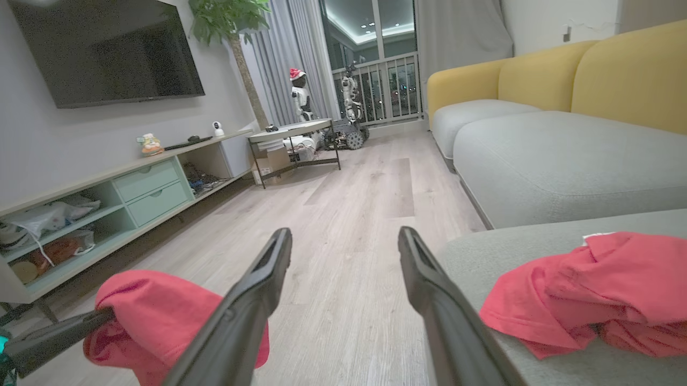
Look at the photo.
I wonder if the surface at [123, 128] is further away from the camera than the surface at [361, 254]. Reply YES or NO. YES
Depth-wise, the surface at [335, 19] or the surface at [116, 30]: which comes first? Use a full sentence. When the surface at [335, 19] and the surface at [116, 30] are compared by distance to the camera, the closer is the surface at [116, 30].
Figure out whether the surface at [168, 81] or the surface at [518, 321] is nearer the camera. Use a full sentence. In this photo, of the surface at [518, 321] and the surface at [168, 81], the one closer to the camera is the surface at [518, 321].
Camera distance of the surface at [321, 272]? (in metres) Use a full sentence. Seen from the camera, the surface at [321, 272] lies at a depth of 1.07 m.
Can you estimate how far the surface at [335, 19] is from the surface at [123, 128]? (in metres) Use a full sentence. Going straight from the surface at [123, 128] to the surface at [335, 19] covers 3.02 m.
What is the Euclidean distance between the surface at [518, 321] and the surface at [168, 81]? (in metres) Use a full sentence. The distance separating the surface at [518, 321] and the surface at [168, 81] is roughly 2.56 m.
